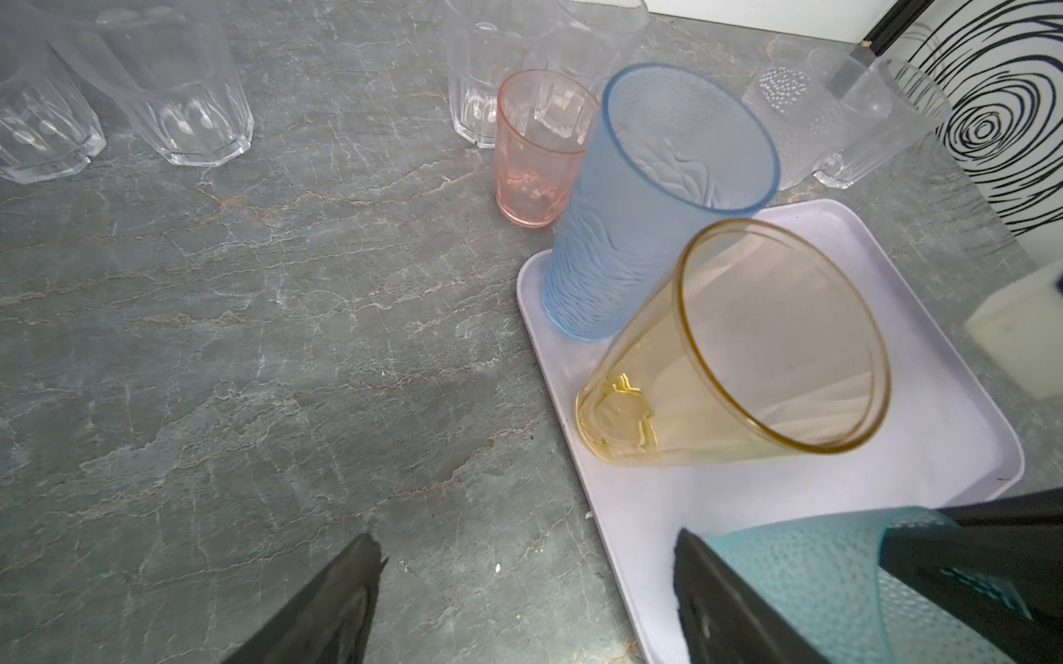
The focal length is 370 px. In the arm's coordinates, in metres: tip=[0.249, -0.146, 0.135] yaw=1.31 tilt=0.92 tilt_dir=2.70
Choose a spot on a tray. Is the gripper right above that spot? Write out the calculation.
Tray: pixel (943, 455)
Going straight down, the gripper lands at: (471, 535)
Gap right in the image ≈ 0.381 m
Gap up in the image ≈ 0.049 m
Image right, in the arm's axes = (cos(yaw), sin(yaw)) = (cos(1.31), sin(1.31)) = (0.258, 0.966)
Image up, in the arm's axes = (-sin(yaw), cos(yaw)) = (-0.966, 0.258)
Move = gap right * image right + gap up * image up = 0.381 * (0.258, 0.966) + 0.049 * (-0.966, 0.258) = (0.051, 0.381) m
Goal = tip + move = (0.249, -0.146) + (0.051, 0.381) = (0.300, 0.235) m
Length of the move = sqrt(0.051^2 + 0.381^2) = 0.384 m
Lined up (within 0.02 m)? 0.384 >= 0.02, so no
